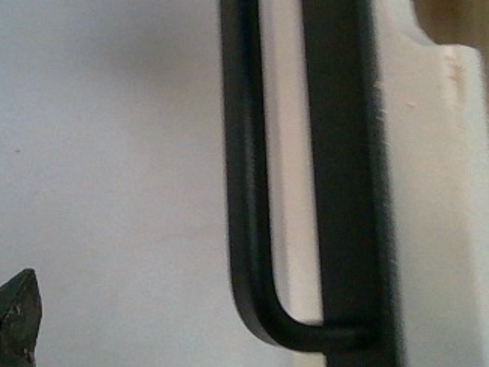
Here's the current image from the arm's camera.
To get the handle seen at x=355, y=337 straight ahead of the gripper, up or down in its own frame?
down
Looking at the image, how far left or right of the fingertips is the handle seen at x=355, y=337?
23 millimeters to the right
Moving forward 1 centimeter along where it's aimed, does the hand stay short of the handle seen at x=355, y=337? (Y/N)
Y
